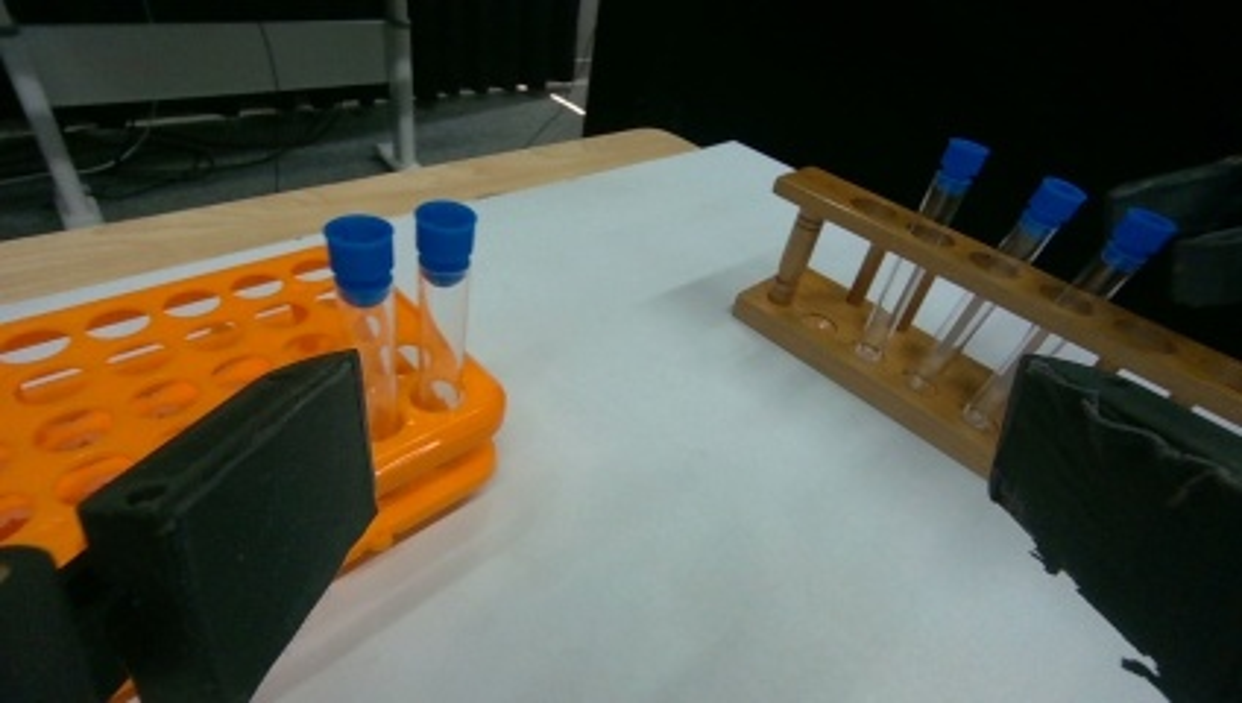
Question: From the camera's view, which way should the blue cap @ column 358, row 232 not be slid if it is meant to get closer to the blue-capped test tube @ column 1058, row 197 sideways: left or right?
Answer: left

Question: With col = 1 - int(2 * x / width), which index would the blue cap @ column 358, row 232 get, column 1 or column 0?
Answer: column 1

Question: In a depth map where nearer surfaces are rendered brighter, which of the blue-capped test tube or the blue cap @ column 358, row 232 would appear brighter?
Answer: the blue cap

Question: First claim: the blue cap @ column 358, row 232 is nearer the camera than the blue-capped test tube. Second claim: the blue-capped test tube is nearer the camera than the blue cap @ column 358, row 232. Which is false, the second claim or the first claim?
Answer: the second claim

